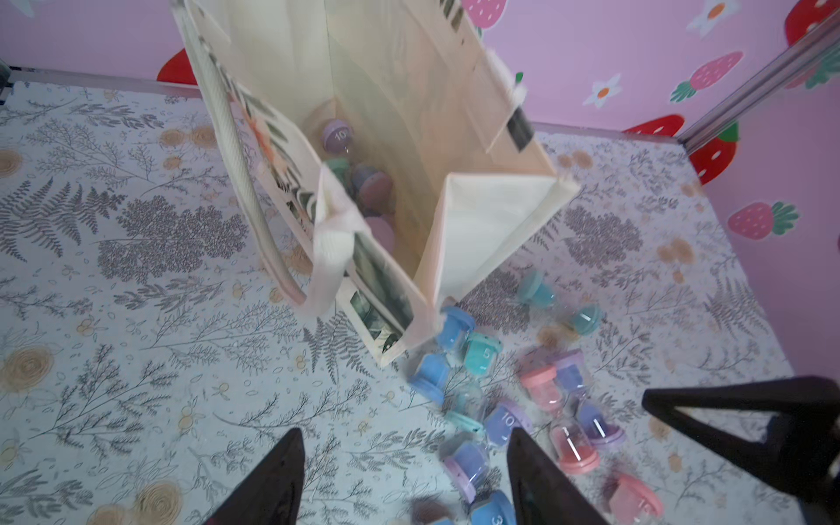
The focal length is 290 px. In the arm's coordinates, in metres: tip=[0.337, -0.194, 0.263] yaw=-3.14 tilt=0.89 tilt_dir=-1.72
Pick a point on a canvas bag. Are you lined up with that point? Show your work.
Canvas bag: pixel (491, 218)
Going straight down, the gripper lands at: (366, 417)
Error right in the image ≈ 0.049 m
Error up in the image ≈ 0.097 m
Image right, in the arm's axes = (cos(yaw), sin(yaw)) = (cos(-3.14), sin(-3.14)) = (-1.000, -0.002)
Image up, in the arm's axes = (-sin(yaw), cos(yaw)) = (0.002, -1.000)
Move = error right * image right + error up * image up = 0.049 * (-1.000, -0.002) + 0.097 * (0.002, -1.000) = (-0.049, -0.097) m
Target = tip + move = (0.337, -0.194) + (-0.049, -0.097) = (0.288, -0.291) m
Distance to move = sqrt((-0.049)^2 + (-0.097)^2) = 0.109 m
Lined up (within 0.02 m)? 0.109 >= 0.02, so no
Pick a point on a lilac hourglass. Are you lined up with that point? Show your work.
Lilac hourglass: pixel (338, 134)
Going straight down, the gripper lands at: (366, 417)
Error right in the image ≈ -0.056 m
Error up in the image ≈ 0.297 m
Image right, in the arm's axes = (cos(yaw), sin(yaw)) = (cos(-3.14), sin(-3.14)) = (-1.000, -0.002)
Image up, in the arm's axes = (-sin(yaw), cos(yaw)) = (0.002, -1.000)
Move = error right * image right + error up * image up = -0.056 * (-1.000, -0.002) + 0.297 * (0.002, -1.000) = (0.057, -0.297) m
Target = tip + move = (0.337, -0.194) + (0.057, -0.297) = (0.394, -0.491) m
Distance to move = sqrt(0.057^2 + (-0.297)^2) = 0.302 m
Lined up (within 0.02 m)? 0.302 >= 0.02, so no
